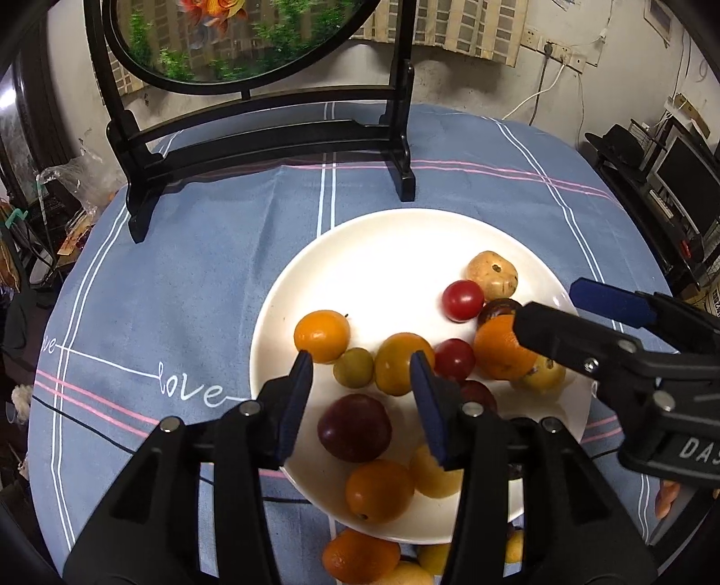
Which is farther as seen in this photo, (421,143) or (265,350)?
(421,143)

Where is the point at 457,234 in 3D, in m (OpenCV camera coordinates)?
(0.088, -0.046, 0.234)

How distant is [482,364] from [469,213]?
184 millimetres

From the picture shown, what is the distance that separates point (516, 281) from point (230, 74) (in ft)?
1.11

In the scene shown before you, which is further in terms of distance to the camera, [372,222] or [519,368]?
[372,222]

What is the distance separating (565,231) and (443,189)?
0.16 metres

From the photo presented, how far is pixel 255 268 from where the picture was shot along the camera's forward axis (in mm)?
228

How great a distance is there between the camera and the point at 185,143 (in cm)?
36.5

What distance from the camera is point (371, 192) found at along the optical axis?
0.990 feet

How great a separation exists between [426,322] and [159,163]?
1.207 feet

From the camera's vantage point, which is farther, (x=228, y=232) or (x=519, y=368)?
(x=228, y=232)

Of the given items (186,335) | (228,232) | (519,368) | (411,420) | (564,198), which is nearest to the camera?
(519,368)

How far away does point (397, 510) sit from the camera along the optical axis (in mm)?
110

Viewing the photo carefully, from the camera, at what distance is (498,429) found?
64 mm

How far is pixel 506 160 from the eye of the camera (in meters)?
0.33

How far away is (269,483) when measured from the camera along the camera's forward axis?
0.469ft

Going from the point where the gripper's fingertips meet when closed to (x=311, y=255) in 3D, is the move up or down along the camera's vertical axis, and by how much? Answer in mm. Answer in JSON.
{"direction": "up", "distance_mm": 57}

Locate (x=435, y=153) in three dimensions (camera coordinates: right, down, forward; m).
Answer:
(0.103, -0.181, 0.338)

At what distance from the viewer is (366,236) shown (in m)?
0.23

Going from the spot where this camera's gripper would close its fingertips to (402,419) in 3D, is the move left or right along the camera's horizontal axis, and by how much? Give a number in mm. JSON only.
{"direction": "right", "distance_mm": 29}

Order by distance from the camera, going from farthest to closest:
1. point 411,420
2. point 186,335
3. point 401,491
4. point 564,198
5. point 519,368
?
point 564,198, point 186,335, point 411,420, point 519,368, point 401,491

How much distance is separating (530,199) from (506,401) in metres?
0.25

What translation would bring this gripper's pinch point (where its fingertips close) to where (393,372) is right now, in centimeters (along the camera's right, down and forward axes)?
(2.0, 1.7, 2.6)

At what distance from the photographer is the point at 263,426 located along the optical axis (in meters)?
0.07

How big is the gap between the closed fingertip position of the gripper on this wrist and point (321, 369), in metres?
0.06

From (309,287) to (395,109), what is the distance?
0.22 metres

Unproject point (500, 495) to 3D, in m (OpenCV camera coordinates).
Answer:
(0.032, 0.047, 0.042)
